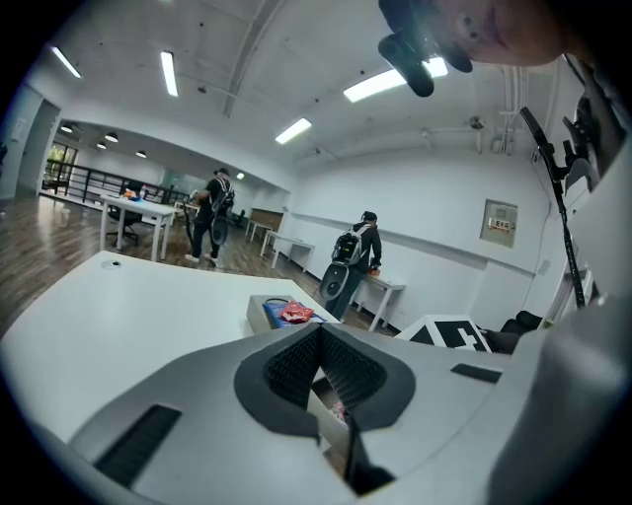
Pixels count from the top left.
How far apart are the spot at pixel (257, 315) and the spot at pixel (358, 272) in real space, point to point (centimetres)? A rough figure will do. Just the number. 147
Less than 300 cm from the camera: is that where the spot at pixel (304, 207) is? No.
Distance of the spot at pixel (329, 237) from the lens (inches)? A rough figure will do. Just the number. 130
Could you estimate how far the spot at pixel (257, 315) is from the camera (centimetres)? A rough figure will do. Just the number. 28
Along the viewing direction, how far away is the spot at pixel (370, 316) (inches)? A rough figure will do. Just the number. 91
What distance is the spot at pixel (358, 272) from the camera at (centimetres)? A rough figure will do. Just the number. 163
